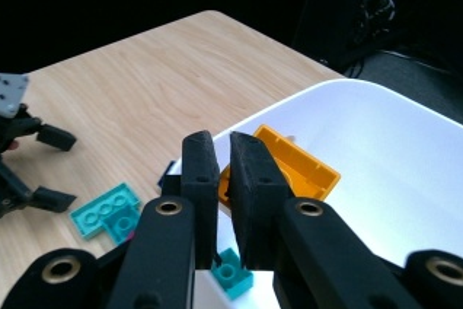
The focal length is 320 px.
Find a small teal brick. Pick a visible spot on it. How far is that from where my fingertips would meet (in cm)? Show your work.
Where the fingertips would meet: at (219, 166), depth ≈ 11.2 cm
Small teal brick: at (235, 277), depth ≈ 24.9 cm
Ahead = object depth - fingertip depth = 24.9 - 11.2 = 13.7 cm
Right of the fingertips ≈ 2.3 cm
Down from the fingertips ≈ 9.5 cm
Total distance = √(ahead² + right² + down²) = √(13.7² + 2.3² + 9.5²) = 16.8 cm
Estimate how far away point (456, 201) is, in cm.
21.1
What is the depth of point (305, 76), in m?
0.488
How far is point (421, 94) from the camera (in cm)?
150.9
